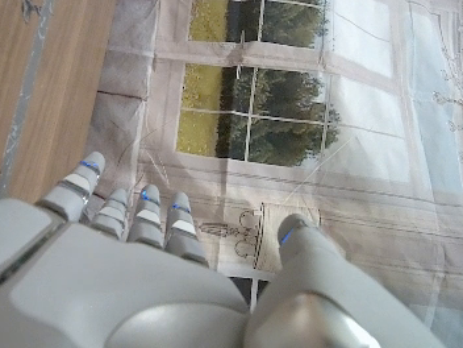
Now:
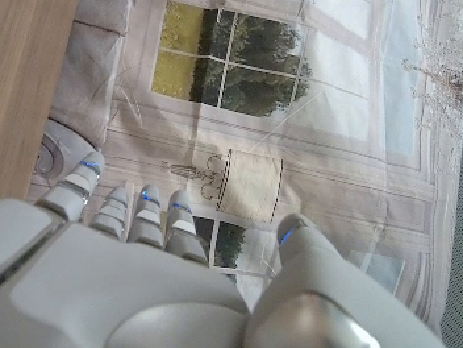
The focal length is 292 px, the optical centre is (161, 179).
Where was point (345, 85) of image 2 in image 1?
[377, 126]
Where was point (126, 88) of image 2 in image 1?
[151, 151]
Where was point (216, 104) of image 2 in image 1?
[243, 158]
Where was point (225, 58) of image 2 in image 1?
[248, 112]
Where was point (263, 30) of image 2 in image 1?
[285, 82]
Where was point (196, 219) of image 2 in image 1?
[233, 277]
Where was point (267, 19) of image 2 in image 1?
[288, 70]
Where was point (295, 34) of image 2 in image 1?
[318, 82]
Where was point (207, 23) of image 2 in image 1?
[227, 80]
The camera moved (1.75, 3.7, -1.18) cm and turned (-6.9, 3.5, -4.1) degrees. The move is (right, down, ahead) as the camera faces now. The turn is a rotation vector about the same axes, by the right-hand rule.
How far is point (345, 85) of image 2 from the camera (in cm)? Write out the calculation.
In image 1: (377, 126)
Lens distortion: small, but non-square pixels can throw off triangulation
Estimated depth ≈ 53.2 cm
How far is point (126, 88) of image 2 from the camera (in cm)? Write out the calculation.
In image 1: (151, 151)
Lens distortion: small, but non-square pixels can throw off triangulation
Estimated depth ≈ 50.5 cm
